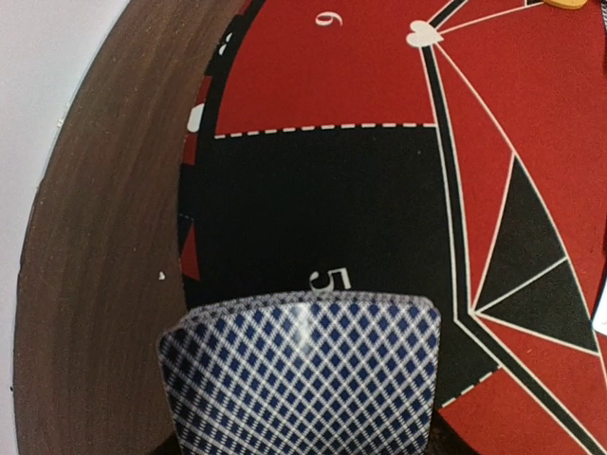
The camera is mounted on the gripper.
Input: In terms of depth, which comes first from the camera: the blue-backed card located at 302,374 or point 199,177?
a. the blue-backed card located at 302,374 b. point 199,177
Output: a
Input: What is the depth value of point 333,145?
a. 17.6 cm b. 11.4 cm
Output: b
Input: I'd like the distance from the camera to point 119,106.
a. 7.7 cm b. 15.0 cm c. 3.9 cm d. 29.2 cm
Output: b
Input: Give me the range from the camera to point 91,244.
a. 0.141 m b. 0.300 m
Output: a
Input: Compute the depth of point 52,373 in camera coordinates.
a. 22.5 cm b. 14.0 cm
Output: b
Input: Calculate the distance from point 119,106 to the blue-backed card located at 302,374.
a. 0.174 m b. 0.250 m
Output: a
